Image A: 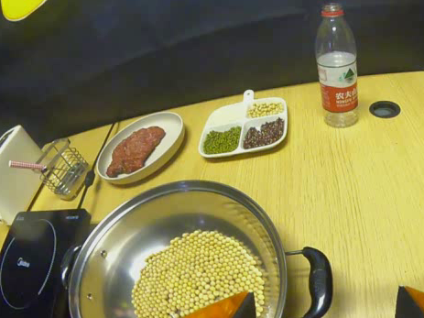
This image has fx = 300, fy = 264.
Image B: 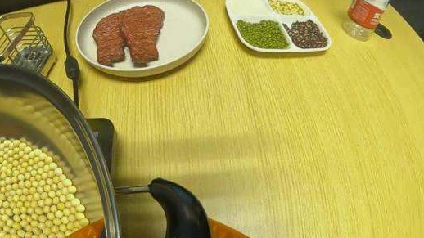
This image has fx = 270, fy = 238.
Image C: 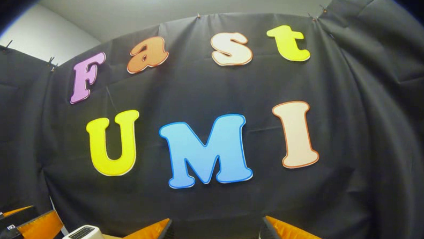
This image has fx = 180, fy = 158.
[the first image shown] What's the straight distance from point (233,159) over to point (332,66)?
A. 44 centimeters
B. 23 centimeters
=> B
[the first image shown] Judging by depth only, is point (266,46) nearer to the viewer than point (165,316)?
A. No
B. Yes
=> A
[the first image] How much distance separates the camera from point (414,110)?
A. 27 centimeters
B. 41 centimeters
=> B
